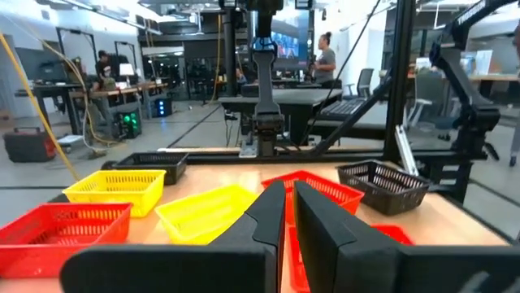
Identify whether the black basket @ (394, 195) is left or right of the gripper in the image. Tell me briefly. right
Sideways distance, fingertips to the top red perforated plastic basket @ (327, 186), in cm? Tell me briefly. For the top red perforated plastic basket @ (327, 186): 11.3 centimeters right.
What is the vertical displacement of the black basket @ (394, 195) from the gripper axis in the tool frame, in cm? Tell me briefly. Should be 17.6 centimeters down.
Would moving the gripper 20 centimeters in its pointing direction leave it still before the top red perforated plastic basket @ (327, 186)? Yes or no? yes
